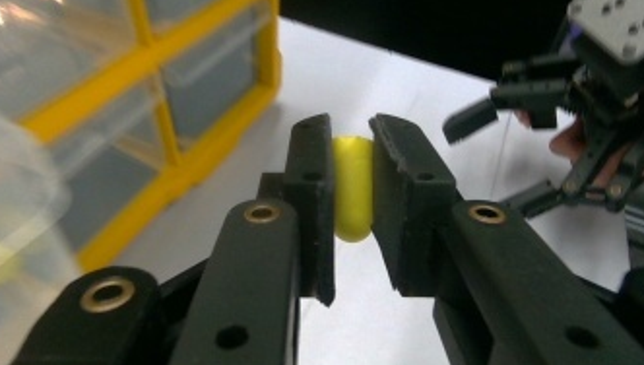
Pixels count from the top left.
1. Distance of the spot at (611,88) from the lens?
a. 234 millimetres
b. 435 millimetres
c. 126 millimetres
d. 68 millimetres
a
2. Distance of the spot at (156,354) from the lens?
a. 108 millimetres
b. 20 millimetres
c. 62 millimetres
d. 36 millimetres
c
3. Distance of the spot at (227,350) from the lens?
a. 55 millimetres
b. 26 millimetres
a
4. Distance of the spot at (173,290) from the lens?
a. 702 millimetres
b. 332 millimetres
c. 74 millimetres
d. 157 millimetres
c
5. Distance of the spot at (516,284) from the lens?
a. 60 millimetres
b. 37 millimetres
a
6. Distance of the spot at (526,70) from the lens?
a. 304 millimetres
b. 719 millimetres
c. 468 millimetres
a
